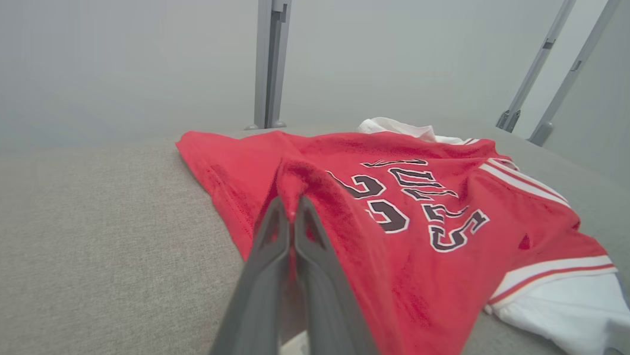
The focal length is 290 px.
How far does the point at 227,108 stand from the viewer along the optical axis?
2.117 ft

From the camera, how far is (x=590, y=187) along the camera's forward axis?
0.401 meters

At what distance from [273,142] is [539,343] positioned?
0.274 meters

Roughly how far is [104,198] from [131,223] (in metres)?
0.046

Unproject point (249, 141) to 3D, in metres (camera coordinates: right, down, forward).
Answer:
(-0.072, -0.039, 0.315)

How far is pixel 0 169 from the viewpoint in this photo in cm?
25.1

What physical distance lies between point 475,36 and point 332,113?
0.490 meters

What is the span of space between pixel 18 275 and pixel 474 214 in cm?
32.5

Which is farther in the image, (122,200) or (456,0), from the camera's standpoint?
(456,0)

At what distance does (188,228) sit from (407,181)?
0.210 meters

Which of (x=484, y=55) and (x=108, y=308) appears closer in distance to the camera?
(x=108, y=308)

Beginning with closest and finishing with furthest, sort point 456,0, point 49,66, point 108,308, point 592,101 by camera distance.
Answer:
point 108,308
point 49,66
point 456,0
point 592,101

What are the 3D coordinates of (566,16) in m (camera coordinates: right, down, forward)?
(0.843, -0.538, 0.997)

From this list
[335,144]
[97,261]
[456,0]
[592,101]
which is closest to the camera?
[97,261]

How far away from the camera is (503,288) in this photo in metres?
0.197

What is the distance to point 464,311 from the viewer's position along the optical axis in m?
0.170

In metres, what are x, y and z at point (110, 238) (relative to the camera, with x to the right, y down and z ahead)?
(-0.146, 0.043, 0.195)

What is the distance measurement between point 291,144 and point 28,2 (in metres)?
0.477

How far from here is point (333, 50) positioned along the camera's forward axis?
2.292ft

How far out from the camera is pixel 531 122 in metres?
1.149

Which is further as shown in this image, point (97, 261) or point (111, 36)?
point (111, 36)

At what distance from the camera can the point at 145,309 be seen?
0.158 meters

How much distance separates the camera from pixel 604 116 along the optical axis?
90.9 cm
